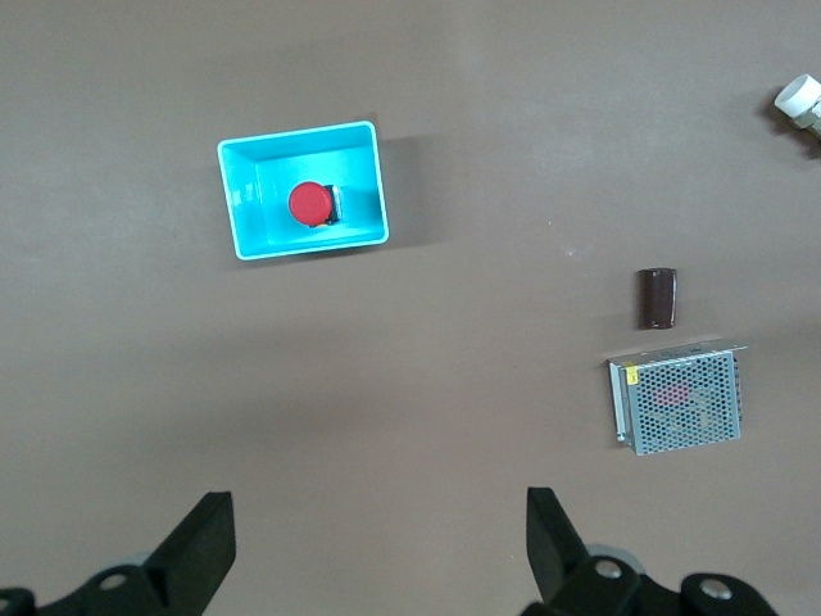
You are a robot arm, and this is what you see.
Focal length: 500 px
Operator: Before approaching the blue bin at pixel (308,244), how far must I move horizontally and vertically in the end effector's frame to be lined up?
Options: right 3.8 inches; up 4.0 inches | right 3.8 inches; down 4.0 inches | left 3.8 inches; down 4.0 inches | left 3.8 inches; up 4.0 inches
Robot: left 3.8 inches; up 4.0 inches
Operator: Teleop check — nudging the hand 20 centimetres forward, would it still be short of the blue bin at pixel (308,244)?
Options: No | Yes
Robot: Yes
